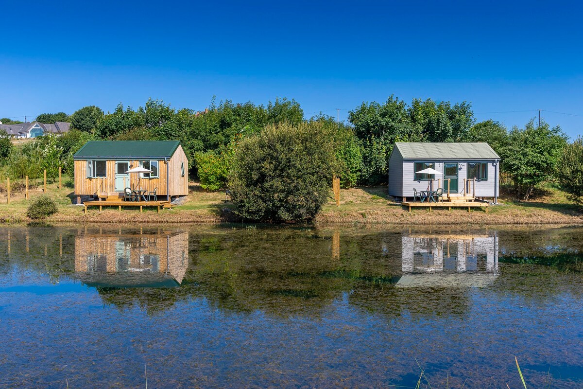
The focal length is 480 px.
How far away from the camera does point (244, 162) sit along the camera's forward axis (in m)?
23.9

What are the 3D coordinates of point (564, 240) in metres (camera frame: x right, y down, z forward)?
(10.35, 1.76, 18.09)

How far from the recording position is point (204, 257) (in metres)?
14.2

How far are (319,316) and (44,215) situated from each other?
2089 cm

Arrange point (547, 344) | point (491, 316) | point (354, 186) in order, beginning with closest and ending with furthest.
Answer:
point (547, 344), point (491, 316), point (354, 186)

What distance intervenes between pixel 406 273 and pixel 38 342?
8.41m

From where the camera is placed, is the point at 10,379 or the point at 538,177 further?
the point at 538,177

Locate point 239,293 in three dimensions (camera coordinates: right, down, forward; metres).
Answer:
(-1.10, 2.10, 10.12)

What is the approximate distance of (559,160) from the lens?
92.7 feet

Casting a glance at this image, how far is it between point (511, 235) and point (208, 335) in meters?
15.9

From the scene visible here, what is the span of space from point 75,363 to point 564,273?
451 inches

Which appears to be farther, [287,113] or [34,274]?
[287,113]

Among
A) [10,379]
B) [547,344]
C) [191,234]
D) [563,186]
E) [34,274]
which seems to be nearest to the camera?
[10,379]

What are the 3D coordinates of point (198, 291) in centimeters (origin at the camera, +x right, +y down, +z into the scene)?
(-199, 208, 1023)

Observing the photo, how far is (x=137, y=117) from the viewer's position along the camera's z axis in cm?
4212

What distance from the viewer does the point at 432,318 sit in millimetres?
8367

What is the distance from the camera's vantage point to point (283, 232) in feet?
67.5

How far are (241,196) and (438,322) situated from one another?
1605 centimetres

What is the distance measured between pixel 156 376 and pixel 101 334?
6.42 feet

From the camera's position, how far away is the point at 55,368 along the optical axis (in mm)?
6301

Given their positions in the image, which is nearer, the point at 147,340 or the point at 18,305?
the point at 147,340

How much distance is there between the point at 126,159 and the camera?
2783 centimetres

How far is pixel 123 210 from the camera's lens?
26.1 metres
